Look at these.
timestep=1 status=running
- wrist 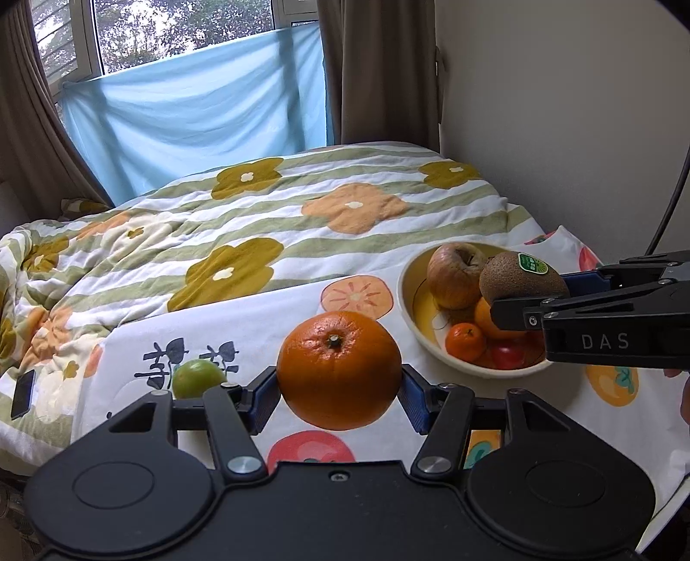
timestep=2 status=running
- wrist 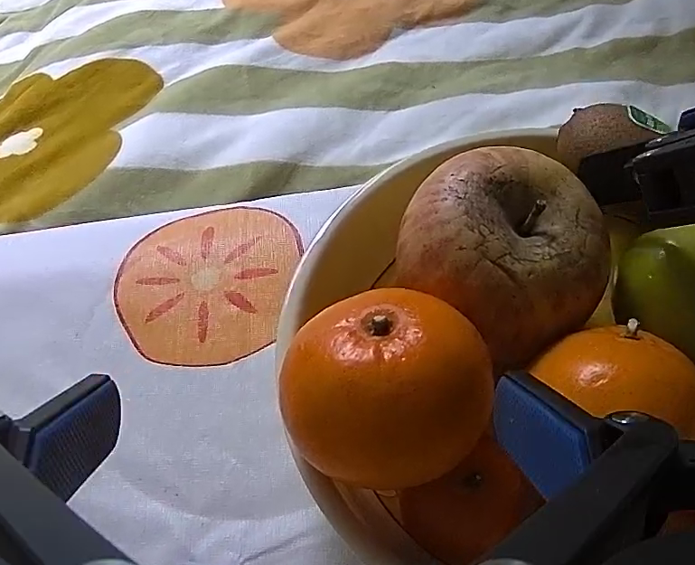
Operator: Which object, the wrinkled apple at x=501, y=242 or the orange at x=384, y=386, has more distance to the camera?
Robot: It would be the wrinkled apple.
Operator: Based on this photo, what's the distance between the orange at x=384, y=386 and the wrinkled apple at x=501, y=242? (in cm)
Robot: approx 5.9 cm
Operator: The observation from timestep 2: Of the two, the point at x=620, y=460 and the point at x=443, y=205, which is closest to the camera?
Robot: The point at x=620, y=460 is closest.
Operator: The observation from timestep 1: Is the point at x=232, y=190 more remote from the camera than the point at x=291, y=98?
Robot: No
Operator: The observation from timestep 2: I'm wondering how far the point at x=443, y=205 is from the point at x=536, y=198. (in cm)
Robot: About 3.1 cm.
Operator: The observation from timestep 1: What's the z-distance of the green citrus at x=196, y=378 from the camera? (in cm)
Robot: Approximately 25.5 cm.
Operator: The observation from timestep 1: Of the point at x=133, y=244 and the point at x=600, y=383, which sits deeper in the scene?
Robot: The point at x=133, y=244 is further away.
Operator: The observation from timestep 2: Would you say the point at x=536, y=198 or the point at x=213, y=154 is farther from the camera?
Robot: I'd go with the point at x=213, y=154.
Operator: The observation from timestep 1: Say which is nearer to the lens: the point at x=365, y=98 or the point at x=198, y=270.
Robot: The point at x=198, y=270 is closer to the camera.
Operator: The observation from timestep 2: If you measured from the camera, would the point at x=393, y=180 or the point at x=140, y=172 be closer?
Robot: The closer one is the point at x=393, y=180.
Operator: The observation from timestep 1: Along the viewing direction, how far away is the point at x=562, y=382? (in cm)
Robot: I'd estimate 26.3 cm.
